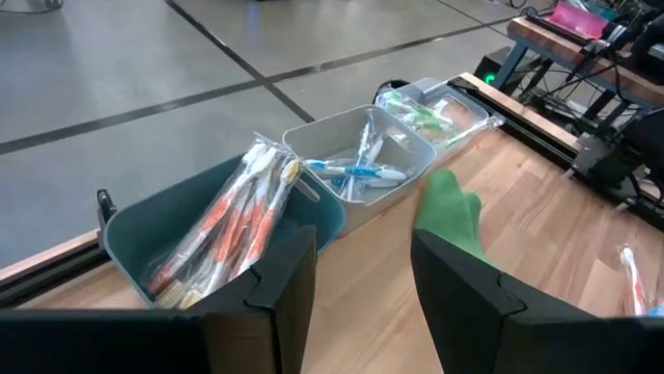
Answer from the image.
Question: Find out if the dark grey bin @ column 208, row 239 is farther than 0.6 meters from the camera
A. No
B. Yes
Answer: A

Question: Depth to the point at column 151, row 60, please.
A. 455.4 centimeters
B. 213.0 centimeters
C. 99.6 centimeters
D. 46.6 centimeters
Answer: B

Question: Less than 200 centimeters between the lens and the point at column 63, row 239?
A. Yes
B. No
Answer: A

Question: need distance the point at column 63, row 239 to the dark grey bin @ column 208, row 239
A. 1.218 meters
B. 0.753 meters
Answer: A

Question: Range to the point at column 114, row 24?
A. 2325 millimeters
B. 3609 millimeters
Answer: A

